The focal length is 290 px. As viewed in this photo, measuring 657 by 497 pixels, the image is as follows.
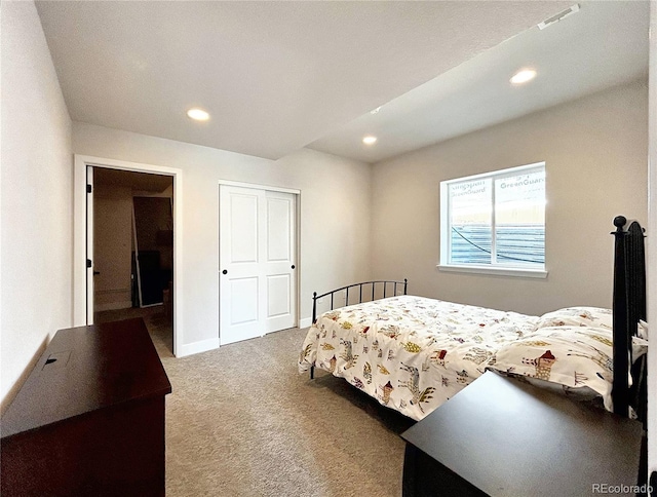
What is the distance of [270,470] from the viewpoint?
1621 millimetres

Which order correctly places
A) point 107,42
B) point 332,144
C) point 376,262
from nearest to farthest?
point 107,42 < point 332,144 < point 376,262

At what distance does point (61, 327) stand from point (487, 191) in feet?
14.2

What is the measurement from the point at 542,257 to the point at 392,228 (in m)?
1.99

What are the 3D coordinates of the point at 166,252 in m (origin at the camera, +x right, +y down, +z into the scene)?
(-3.27, 0.07, 5.89)

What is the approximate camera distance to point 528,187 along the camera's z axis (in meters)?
3.23

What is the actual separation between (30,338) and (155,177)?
3845 millimetres

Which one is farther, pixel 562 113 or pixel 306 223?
pixel 306 223

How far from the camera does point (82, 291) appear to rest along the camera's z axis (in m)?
2.66

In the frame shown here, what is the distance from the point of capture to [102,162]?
2727 millimetres

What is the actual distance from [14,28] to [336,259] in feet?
12.6

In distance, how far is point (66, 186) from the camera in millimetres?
2295

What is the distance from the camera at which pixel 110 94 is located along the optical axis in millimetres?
2148

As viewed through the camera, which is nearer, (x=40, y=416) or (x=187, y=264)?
(x=40, y=416)

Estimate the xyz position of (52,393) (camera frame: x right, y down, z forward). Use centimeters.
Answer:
(-97, 51, 102)

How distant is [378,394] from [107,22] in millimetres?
2608

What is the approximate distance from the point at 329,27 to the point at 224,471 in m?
2.43

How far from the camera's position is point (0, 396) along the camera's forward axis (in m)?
0.94

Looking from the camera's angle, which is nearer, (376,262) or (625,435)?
(625,435)

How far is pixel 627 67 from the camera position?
2.22 metres

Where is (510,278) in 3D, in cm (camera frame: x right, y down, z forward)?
(203, 34, 323)

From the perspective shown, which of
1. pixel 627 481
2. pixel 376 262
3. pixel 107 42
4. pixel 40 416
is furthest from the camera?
pixel 376 262

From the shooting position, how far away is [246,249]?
147 inches
